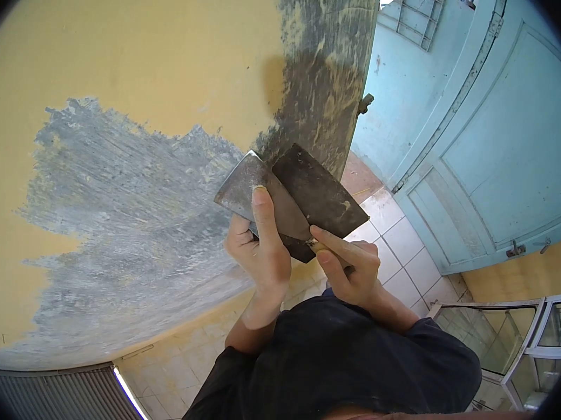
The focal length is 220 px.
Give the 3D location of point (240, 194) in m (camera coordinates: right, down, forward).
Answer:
(-0.044, -0.017, 0.237)

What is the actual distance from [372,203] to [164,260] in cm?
158.4

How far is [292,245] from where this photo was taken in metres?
0.277

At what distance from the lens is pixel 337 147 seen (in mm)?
327

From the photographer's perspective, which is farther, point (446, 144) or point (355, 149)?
point (355, 149)

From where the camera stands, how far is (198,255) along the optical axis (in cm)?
36.6

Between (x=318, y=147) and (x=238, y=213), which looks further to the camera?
(x=318, y=147)

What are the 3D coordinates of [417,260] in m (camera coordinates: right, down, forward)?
(1.064, 0.386, 1.398)

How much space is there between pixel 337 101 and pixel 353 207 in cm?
13.3

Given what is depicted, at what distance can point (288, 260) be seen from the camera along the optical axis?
0.252 meters

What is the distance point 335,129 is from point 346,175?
1.734 meters

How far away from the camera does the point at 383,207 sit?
1.581 m

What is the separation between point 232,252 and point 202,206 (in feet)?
0.222

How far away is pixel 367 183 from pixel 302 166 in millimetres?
1906

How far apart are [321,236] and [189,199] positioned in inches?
6.18

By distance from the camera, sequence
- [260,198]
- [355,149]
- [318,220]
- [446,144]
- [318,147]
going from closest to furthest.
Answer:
[260,198]
[318,220]
[318,147]
[446,144]
[355,149]

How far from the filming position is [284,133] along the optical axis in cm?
22.7

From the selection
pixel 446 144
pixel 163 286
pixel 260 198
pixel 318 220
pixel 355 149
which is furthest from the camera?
pixel 355 149

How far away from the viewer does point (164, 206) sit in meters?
0.208

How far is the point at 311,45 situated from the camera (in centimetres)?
14.1

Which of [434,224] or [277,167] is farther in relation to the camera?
[434,224]

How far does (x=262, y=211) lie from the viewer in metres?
0.231

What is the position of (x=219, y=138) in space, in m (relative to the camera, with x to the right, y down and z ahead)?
(-0.055, -0.064, 0.182)
